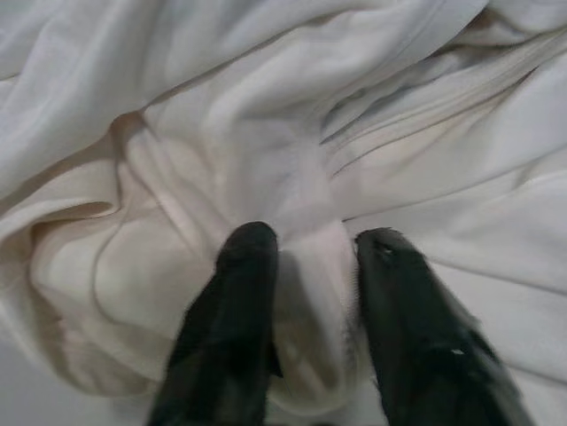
quick check: the spot at <40, 306> or the shirt at <266, 133> closer to cam? shirt at <266, 133>
Measure how much further back the spot at <532, 222> is relative to the spot at <318, 32>. Use cm. Digits only. 2
Length of the straight line joining the spot at <399, 22> and the spot at <532, 222>? Use cm. Digits only. 8
Which is the far one, the spot at <64, 345> or the spot at <263, 50>? spot at <64, 345>
If you stretched a string from the shirt at <266, 133> straight to the spot at <318, 32>, how long would it be? Use cm. Digits only. 3
From the camera, how far is the spot at <399, 22>? Use cm. Digits only. 9
Guess how far the spot at <74, 46> is from the lens. Use cm. Digits only. 9
